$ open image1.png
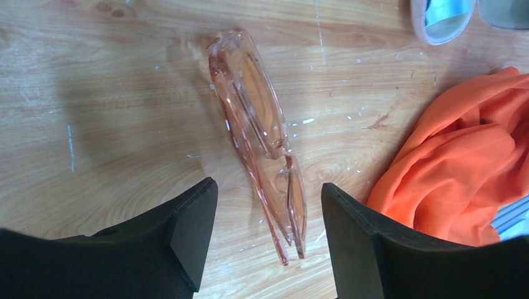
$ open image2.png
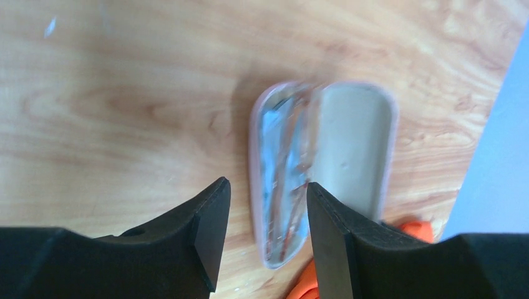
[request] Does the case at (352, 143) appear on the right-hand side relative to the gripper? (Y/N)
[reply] Y
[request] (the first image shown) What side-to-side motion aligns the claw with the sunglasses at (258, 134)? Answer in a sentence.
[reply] It comes to 0.5 centimeters left.
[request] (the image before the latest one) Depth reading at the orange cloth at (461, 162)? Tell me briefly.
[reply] Somewhere near 23.5 centimeters.
